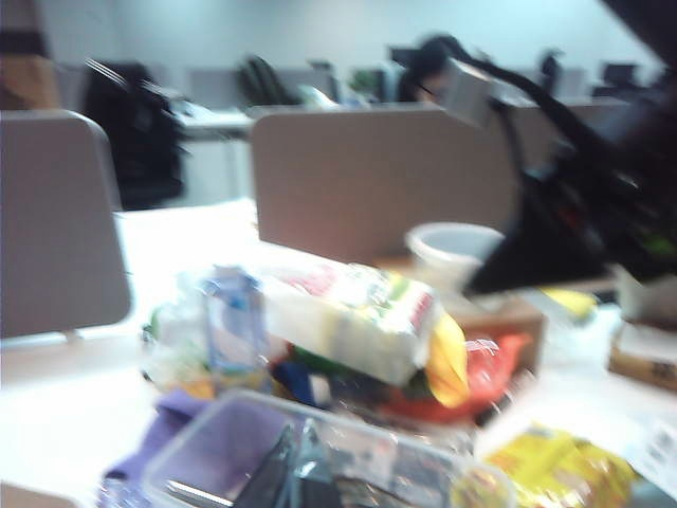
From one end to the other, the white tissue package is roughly eighteen centimetres.
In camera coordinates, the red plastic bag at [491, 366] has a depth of sixty-two centimetres.
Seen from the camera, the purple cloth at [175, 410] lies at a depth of fifty centimetres.
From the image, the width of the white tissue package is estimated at twelve centimetres.
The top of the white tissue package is nineteen centimetres above the table.
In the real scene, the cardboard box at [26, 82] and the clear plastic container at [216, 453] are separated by three hundred ninety-nine centimetres, point to point.
